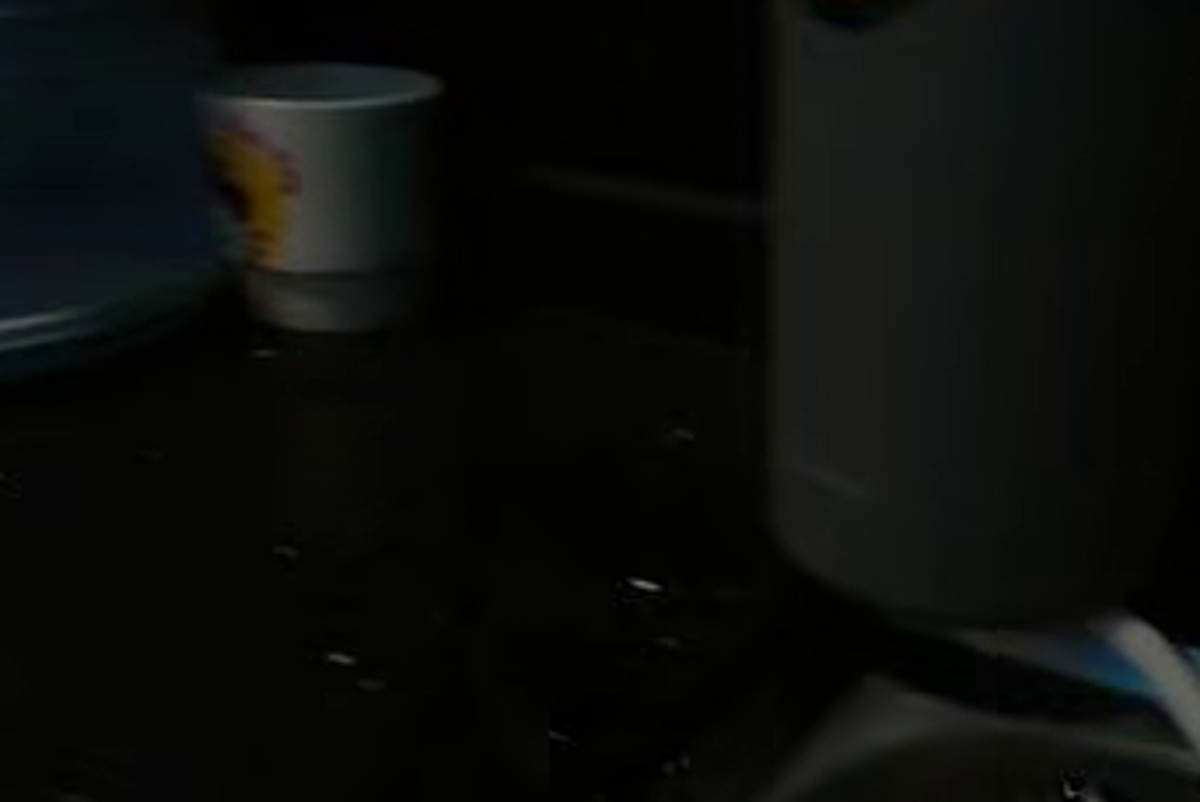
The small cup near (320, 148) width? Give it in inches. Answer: Close to 2.7 inches.
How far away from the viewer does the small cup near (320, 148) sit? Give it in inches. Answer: Somewhere near 18.5 inches.
